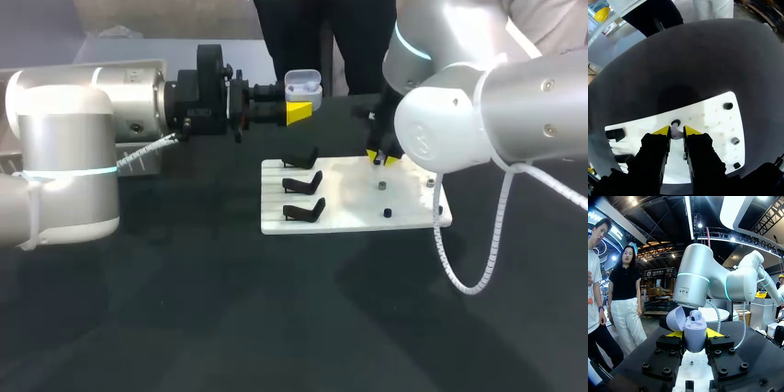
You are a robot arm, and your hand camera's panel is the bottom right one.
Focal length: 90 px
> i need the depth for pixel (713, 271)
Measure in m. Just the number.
0.237
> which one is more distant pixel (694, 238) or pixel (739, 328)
pixel (694, 238)
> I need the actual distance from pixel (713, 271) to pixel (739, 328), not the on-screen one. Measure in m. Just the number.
0.490
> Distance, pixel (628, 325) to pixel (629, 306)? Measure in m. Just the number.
0.194
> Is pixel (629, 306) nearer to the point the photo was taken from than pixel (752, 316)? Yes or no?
Yes
